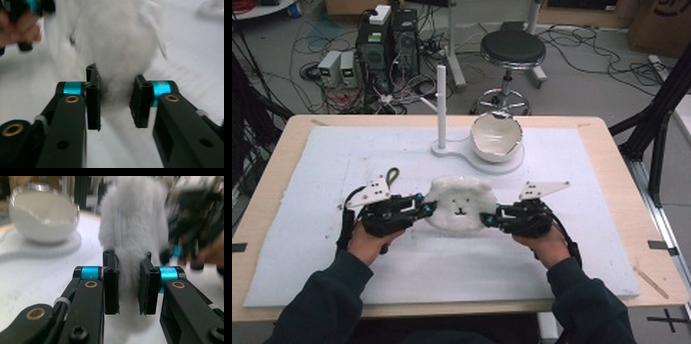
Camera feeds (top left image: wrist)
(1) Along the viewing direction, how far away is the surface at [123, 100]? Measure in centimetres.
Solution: Roughly 10.7 centimetres.
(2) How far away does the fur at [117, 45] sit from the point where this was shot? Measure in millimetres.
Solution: Roughly 96 millimetres.
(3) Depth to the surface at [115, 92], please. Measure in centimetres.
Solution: Roughly 10.3 centimetres.
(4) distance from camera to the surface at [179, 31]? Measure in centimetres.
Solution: Roughly 27.2 centimetres.
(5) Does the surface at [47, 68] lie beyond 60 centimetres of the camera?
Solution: No.
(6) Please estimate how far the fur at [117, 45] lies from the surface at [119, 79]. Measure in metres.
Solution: Roughly 0.022 metres.
